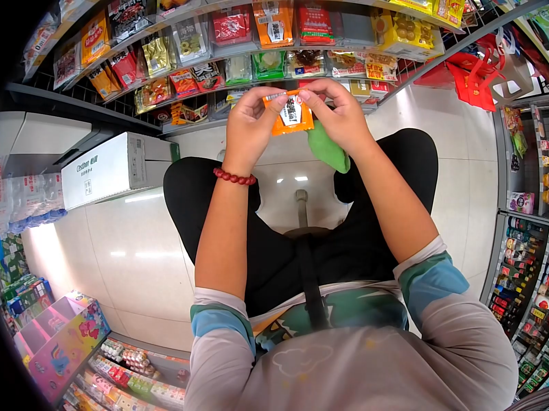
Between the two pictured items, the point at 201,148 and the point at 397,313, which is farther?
the point at 201,148

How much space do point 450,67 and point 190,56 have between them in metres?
0.921

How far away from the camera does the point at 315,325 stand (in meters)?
0.330

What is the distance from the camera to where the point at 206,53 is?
368 millimetres

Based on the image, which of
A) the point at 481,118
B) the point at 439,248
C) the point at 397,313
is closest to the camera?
the point at 439,248

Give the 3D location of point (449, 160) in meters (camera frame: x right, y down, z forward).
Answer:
(0.943, -0.256, 0.836)

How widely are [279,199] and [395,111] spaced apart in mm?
707

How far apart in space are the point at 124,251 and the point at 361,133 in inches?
50.68

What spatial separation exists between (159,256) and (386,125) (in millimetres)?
1304

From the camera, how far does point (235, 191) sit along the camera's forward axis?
310 mm

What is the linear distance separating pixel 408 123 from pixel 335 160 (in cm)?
80.6

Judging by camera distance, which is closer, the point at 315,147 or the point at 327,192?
the point at 315,147

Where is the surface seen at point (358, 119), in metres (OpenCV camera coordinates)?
(0.121, -0.129, 0.275)

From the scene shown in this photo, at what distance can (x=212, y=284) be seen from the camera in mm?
326

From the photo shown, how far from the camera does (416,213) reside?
0.954 ft

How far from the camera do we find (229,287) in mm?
329

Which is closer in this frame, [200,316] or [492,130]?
[200,316]

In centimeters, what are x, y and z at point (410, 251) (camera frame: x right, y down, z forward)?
(23.9, 8.3, 31.1)

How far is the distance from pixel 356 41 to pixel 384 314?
0.578 metres

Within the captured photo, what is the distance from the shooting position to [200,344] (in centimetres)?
24.8

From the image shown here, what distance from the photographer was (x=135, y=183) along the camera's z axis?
1.850 feet

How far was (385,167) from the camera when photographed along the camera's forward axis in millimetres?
289

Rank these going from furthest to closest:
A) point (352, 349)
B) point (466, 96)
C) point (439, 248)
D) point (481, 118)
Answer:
point (481, 118) → point (466, 96) → point (439, 248) → point (352, 349)
